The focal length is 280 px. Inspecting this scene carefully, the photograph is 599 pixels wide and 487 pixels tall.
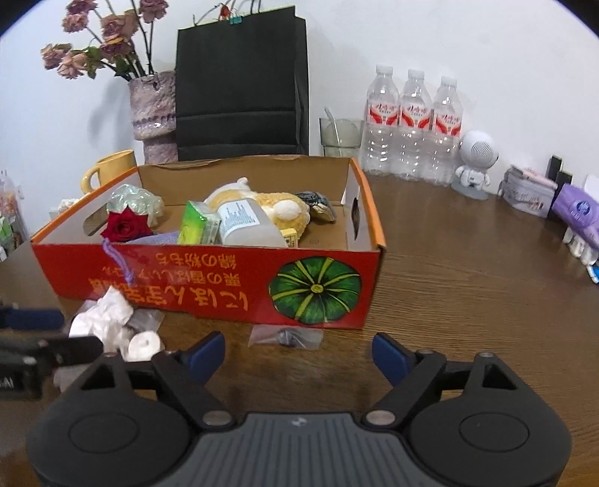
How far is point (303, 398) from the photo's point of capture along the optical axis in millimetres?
156

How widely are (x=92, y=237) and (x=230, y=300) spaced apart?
9.46 inches

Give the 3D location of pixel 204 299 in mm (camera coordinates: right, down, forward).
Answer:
(-69, 21, 192)

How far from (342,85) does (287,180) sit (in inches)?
11.49

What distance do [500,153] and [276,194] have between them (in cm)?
52.5

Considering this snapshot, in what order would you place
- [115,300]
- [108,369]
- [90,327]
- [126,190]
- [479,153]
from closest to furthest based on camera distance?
[108,369] → [90,327] → [115,300] → [126,190] → [479,153]

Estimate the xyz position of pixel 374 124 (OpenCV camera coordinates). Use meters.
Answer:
(0.136, -0.270, 0.454)

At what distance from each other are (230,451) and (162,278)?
0.165 m

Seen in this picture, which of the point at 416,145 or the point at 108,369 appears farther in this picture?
the point at 416,145

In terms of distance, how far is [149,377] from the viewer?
0.252 ft

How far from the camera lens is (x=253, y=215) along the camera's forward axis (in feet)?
0.663

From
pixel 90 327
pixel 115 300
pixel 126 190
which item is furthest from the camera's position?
pixel 126 190

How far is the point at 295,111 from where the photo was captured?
1.360ft

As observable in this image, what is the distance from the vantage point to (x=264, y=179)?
0.361 metres

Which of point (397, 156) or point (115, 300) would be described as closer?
point (115, 300)

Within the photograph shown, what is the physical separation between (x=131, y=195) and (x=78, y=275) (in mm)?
142

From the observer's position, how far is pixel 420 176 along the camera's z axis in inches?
19.96

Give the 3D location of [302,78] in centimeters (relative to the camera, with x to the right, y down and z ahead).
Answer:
(0.3, -34.6, 41.8)

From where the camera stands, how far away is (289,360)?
18.0cm

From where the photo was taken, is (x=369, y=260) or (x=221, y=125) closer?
(x=369, y=260)

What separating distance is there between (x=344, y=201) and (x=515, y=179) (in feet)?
1.310

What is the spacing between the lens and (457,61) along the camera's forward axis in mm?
368

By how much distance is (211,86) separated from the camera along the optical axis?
41.7 centimetres
